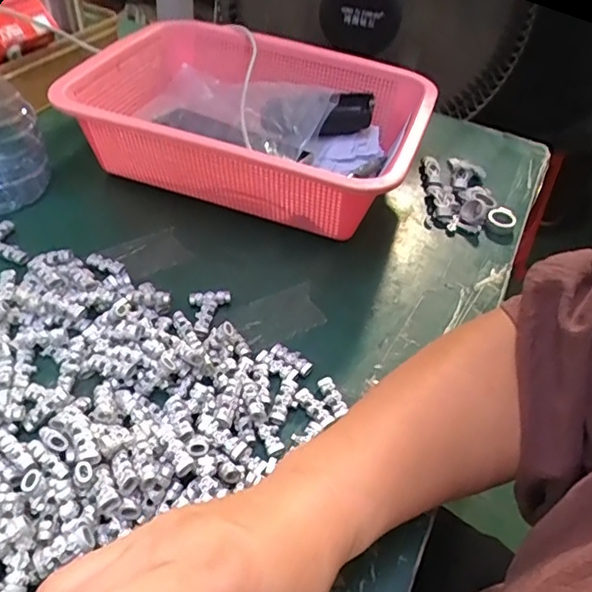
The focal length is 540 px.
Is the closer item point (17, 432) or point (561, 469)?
point (561, 469)

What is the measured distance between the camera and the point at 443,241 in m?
0.480

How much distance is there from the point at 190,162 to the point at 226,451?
23.6 cm

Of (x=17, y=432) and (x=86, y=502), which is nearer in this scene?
(x=86, y=502)

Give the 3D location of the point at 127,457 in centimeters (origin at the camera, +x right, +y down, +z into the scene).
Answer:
(-9.0, 8.7, 29.2)

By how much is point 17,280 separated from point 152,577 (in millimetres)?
291

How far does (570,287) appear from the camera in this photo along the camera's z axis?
28.6 centimetres

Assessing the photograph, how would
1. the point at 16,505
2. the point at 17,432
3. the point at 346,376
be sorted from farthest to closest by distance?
the point at 346,376 > the point at 17,432 > the point at 16,505

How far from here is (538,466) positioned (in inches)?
11.10

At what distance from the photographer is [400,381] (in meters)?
0.295

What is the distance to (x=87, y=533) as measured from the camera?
0.845 feet

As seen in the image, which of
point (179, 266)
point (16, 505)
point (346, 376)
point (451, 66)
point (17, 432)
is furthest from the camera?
point (451, 66)

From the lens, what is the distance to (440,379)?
0.286 m

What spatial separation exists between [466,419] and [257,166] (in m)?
0.233

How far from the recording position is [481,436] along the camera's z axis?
0.893 feet

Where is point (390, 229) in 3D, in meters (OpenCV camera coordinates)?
(0.084, -0.059, 0.485)

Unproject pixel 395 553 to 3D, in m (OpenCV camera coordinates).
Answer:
(0.053, 0.137, 0.291)

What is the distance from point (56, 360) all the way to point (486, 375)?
26.4 centimetres

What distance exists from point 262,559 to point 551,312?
0.195 metres

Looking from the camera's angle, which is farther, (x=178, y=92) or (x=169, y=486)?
(x=178, y=92)

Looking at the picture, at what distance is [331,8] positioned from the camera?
1.985 ft

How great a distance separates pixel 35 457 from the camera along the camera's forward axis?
291 mm

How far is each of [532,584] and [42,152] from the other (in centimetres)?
46.7
